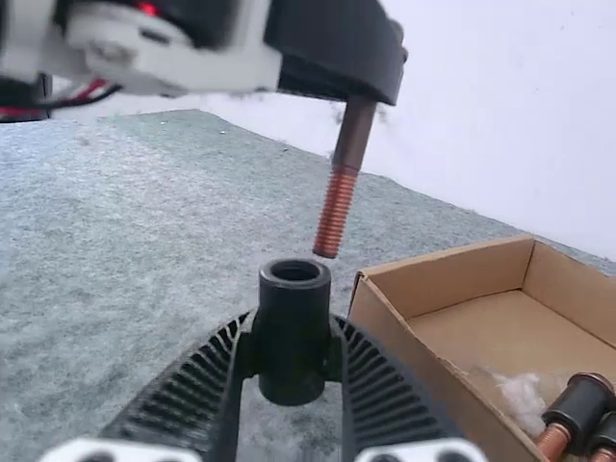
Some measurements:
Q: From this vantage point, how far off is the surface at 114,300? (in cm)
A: 25.1 centimetres.
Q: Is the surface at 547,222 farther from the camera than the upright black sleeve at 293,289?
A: Yes.
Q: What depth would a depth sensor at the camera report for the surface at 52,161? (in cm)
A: 44.9 centimetres.
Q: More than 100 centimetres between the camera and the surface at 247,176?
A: No.
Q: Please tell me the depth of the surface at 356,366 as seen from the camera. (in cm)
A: 10.0 centimetres.
